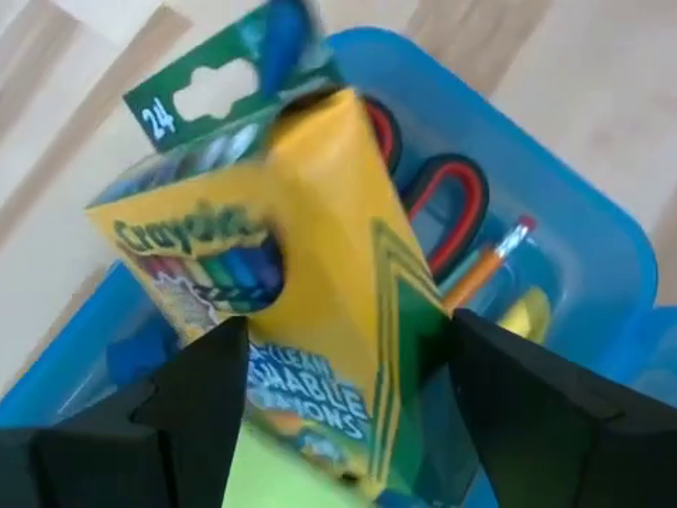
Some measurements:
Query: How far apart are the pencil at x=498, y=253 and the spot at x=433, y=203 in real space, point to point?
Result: 30 millimetres
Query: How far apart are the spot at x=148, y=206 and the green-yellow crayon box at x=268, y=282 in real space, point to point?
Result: 32 millimetres
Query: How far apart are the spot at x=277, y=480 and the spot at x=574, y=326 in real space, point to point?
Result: 125 millimetres
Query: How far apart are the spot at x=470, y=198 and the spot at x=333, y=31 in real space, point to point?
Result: 89 millimetres
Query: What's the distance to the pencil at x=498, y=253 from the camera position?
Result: 179 millimetres
